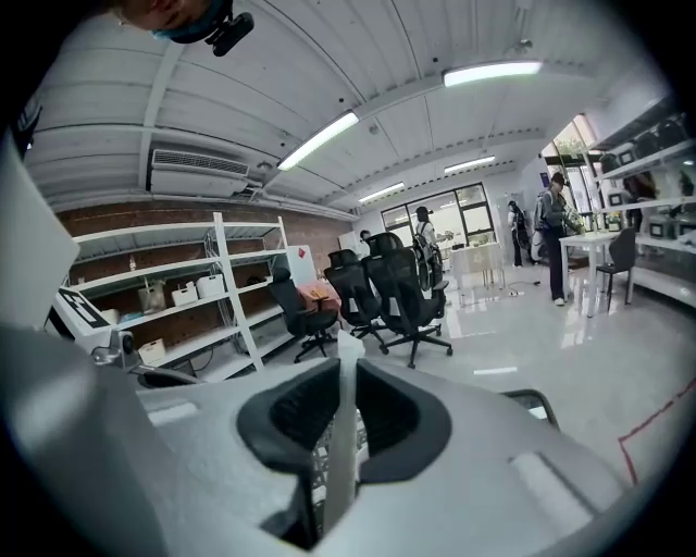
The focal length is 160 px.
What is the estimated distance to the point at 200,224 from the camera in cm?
145.1

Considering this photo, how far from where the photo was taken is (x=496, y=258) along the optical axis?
2123 millimetres

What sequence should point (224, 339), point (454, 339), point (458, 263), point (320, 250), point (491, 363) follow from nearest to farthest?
point (491, 363) < point (454, 339) < point (224, 339) < point (458, 263) < point (320, 250)

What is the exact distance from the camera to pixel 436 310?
127.0cm

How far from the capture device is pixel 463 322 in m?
1.682

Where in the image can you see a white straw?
[344, 435]

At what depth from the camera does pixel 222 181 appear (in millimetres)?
1749

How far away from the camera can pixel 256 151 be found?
1.757 m

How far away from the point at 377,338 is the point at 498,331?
1293mm

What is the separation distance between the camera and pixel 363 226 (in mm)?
5309

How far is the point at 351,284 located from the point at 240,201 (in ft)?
8.044

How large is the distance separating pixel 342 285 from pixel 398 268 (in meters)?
0.732

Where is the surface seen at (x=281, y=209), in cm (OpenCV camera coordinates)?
(-148.0, -149.9, 328.7)

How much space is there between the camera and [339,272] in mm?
1669

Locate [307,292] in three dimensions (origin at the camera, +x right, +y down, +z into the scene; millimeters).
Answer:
(-639, 218, 2466)

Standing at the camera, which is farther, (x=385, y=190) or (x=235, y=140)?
(x=385, y=190)

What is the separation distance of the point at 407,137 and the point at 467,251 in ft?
7.245

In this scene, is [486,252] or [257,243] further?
[257,243]
